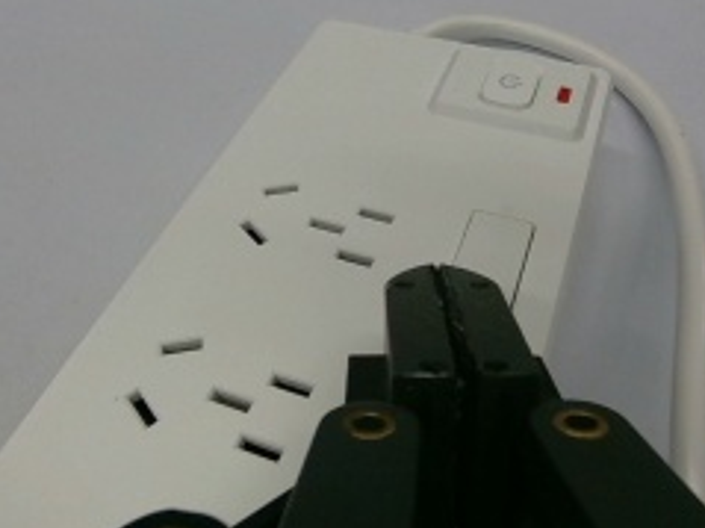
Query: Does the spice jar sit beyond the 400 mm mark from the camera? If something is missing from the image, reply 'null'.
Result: null
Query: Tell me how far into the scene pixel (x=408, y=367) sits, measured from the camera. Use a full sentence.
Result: The distance between the lens and pixel (x=408, y=367) is 77 mm.
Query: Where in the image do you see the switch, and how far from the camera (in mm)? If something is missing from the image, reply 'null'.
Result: (x=511, y=89), 161 mm
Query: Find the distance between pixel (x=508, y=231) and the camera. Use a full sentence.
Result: Pixel (x=508, y=231) lies at roughly 135 mm from the camera.
